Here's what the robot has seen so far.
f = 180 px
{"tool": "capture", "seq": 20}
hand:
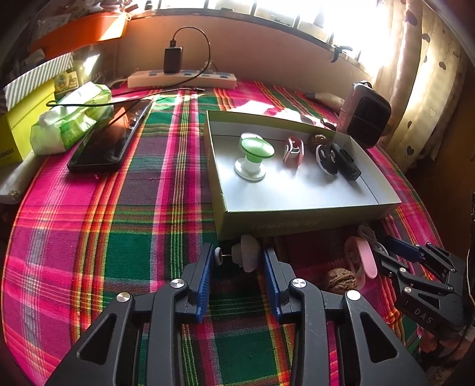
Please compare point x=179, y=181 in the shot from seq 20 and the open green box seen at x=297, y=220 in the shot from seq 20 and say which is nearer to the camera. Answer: The open green box seen at x=297, y=220 in the shot from seq 20
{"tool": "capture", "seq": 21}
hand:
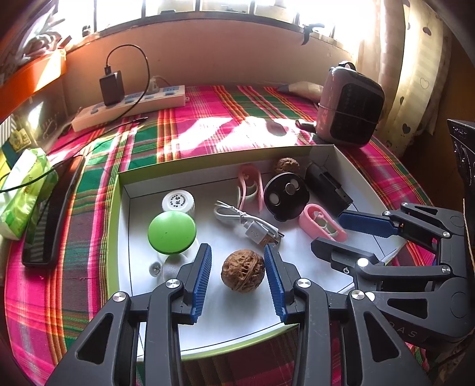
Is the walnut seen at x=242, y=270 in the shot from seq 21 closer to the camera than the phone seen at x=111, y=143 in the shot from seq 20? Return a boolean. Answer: True
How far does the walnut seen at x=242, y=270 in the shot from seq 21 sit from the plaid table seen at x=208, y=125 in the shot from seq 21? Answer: 22.1 centimetres
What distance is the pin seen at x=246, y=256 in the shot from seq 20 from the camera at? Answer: 11.0 centimetres
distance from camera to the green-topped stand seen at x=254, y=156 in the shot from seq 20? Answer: 15.9 centimetres
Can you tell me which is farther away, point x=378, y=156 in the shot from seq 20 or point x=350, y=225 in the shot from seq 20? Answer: Point x=378, y=156 in the shot from seq 20
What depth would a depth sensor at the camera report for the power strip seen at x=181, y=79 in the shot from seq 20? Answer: 32.5 centimetres
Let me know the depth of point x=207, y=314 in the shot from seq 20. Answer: 10.2 centimetres
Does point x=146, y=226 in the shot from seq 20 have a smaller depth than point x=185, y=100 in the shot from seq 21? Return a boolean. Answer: True
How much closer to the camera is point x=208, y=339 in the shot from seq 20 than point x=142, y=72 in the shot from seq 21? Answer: 24.5 centimetres
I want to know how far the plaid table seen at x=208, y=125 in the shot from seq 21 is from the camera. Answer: 25.6 centimetres
